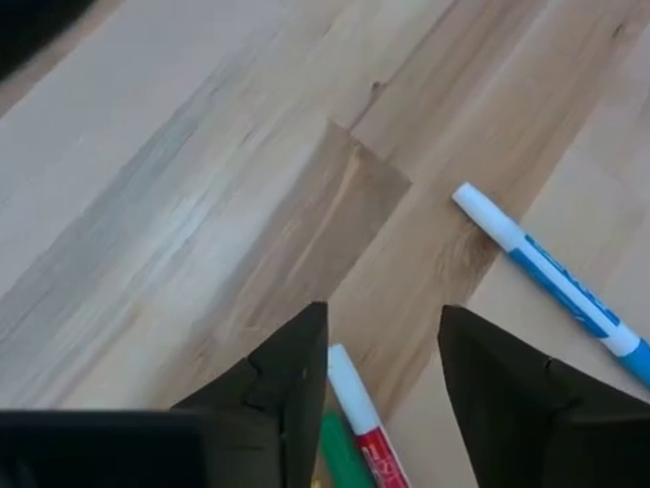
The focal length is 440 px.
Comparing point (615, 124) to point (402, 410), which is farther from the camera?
point (615, 124)

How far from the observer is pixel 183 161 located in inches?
6.44

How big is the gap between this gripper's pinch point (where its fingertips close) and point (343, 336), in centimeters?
5.3

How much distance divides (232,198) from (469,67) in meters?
0.11

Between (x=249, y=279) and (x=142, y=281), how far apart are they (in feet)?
0.12

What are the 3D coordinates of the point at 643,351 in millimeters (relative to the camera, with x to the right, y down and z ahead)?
(121, 41, 158)

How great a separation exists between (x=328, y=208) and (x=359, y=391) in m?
0.07

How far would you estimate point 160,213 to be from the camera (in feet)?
0.52

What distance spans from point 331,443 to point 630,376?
122 mm

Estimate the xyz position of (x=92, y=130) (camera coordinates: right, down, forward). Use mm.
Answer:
(-84, -41, 162)

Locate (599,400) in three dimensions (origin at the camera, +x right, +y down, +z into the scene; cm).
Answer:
(3.9, 2.2, 5.9)

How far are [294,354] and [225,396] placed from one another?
0.02 m

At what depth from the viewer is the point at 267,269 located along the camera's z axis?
160 millimetres

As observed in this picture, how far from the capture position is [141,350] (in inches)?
5.96

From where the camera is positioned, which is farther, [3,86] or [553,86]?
[553,86]

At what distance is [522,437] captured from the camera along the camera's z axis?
0.218 ft

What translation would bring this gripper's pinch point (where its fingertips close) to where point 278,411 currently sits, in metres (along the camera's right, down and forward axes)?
(-0.022, 0.002, -0.050)

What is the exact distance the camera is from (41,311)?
151 millimetres

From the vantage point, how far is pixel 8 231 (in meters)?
0.15

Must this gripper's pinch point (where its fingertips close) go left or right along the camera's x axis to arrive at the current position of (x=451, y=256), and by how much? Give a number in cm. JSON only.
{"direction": "right", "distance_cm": 3.3}

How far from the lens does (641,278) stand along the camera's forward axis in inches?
6.86

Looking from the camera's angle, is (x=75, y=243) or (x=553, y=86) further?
(x=553, y=86)

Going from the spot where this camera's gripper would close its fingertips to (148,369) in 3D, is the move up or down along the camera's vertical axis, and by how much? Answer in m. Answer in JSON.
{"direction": "down", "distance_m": 0.022}

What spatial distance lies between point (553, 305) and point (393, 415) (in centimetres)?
7.7

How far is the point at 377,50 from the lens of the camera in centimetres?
17.9
